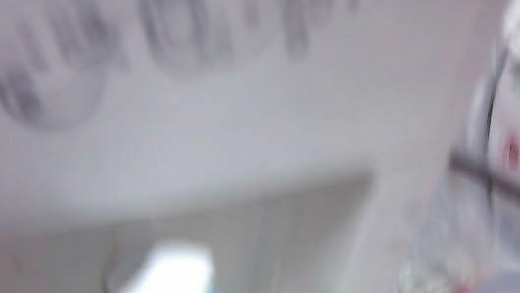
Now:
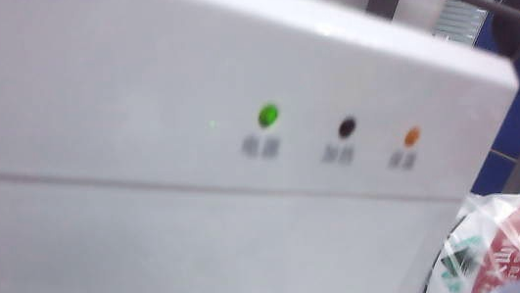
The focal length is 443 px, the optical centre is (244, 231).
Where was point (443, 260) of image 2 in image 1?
[512, 70]
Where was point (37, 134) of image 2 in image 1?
out of view
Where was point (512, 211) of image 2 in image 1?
out of view
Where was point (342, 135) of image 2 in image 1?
out of view
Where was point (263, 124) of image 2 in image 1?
out of view
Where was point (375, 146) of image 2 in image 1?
out of view
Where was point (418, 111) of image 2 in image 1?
out of view
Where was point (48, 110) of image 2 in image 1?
out of view
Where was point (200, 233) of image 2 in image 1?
out of view
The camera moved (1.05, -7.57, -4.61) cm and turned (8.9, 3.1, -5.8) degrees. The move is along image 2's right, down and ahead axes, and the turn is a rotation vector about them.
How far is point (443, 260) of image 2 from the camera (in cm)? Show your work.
In image 1: (512, 70)
Lens distortion: small
Without the rotation = (512, 70) rotated by (-8.9, -3.1, 5.8) degrees = (482, 172)
Shift in y = 172 - 260 = -88 px
Pixels from centre = 172 - 231 = -59 px
Depth = (focal length * move down - pixels from centre * move ahead) / shift = (443 * (-7.57) - (-59) * (-4.61)) / (-88) = (-3353.51 - 271.99) / (-88) = -3625.5 / (-88) = 41.2 cm
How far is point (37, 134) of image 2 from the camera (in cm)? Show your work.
In image 1: out of view, so can't triangulate
Depth by eye: about 8.5 cm
